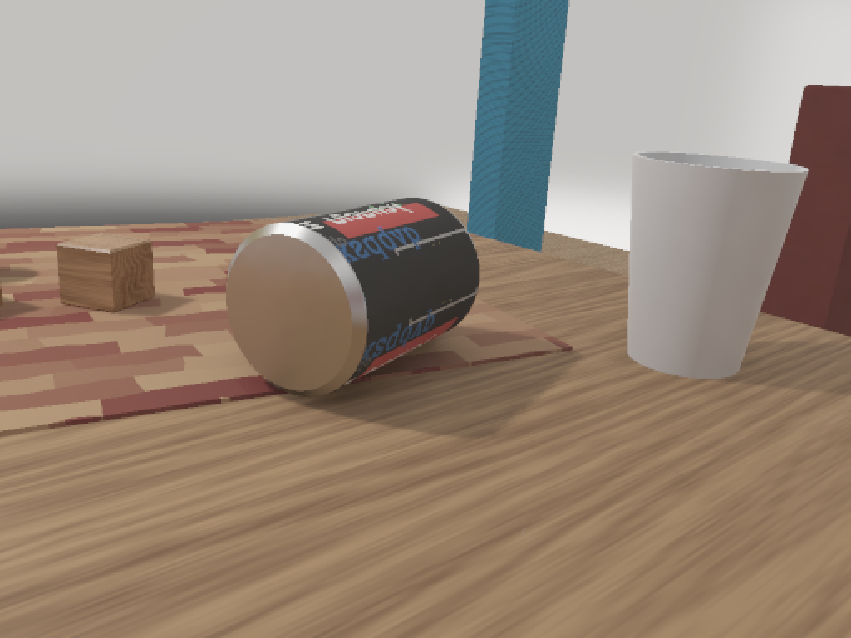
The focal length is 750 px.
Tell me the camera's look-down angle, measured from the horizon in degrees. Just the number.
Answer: 18
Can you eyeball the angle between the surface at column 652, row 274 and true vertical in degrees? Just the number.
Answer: 7
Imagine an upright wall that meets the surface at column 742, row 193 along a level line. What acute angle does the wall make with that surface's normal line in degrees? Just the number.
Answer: 83
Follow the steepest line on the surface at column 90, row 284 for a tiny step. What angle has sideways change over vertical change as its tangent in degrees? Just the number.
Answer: 0
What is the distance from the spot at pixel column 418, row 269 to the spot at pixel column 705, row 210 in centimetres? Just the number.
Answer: 13.6
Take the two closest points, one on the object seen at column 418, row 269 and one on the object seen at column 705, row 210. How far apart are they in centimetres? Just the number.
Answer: 8.0
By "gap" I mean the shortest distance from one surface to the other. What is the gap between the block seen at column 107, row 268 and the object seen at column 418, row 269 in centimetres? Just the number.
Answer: 10.6
